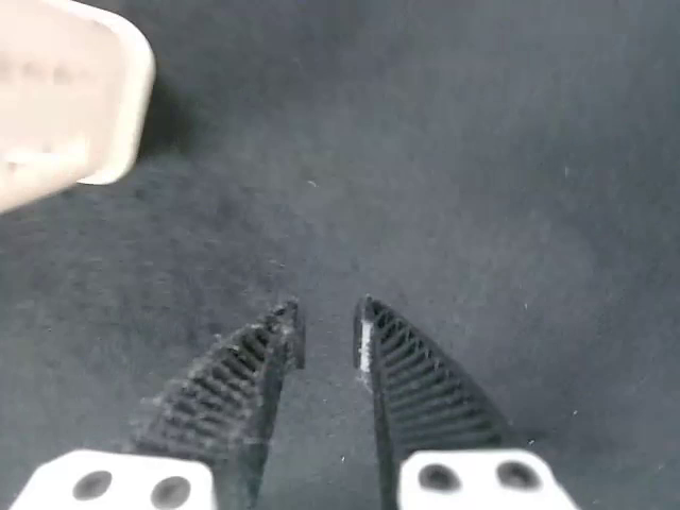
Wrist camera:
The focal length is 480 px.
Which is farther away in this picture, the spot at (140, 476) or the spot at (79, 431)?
The spot at (79, 431)
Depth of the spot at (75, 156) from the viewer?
17.0 centimetres
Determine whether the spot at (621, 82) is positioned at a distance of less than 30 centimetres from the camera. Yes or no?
Yes
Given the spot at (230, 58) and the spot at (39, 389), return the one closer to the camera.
The spot at (230, 58)
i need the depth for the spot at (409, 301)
24.1 centimetres
